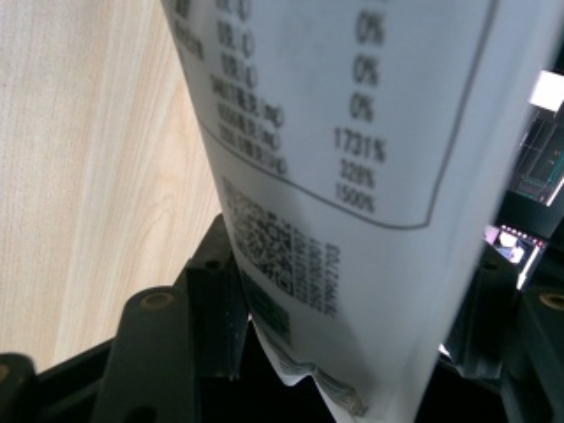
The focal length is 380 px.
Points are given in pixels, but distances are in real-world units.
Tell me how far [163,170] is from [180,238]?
0.070 m

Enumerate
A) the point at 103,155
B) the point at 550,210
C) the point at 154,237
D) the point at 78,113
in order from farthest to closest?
the point at 550,210, the point at 154,237, the point at 103,155, the point at 78,113

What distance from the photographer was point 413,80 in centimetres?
4.1

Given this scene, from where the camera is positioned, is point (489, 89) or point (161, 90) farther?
point (161, 90)

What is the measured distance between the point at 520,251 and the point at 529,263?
5.0 cm

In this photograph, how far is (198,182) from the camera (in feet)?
0.943

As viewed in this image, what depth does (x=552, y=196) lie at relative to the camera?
1.213 meters

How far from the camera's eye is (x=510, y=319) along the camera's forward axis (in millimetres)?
73

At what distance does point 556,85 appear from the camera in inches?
45.69

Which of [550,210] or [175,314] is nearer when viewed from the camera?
[175,314]

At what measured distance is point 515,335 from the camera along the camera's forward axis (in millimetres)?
71

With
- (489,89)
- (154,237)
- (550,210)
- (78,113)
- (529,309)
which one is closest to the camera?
(489,89)

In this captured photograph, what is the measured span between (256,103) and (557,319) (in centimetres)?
6.1

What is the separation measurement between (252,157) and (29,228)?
17.3cm

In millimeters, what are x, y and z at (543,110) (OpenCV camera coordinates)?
(843, -327, 1187)

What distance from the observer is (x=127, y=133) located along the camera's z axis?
21.1cm

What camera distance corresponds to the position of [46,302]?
8.44 inches

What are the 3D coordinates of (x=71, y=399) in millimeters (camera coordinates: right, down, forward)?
(-35, 31, 64)

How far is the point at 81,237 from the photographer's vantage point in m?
0.215

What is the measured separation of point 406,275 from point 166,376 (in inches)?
1.46

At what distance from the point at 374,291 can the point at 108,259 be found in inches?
8.58

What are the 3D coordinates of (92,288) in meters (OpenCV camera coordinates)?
(-0.116, 0.047, 0.240)

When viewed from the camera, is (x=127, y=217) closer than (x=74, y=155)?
No
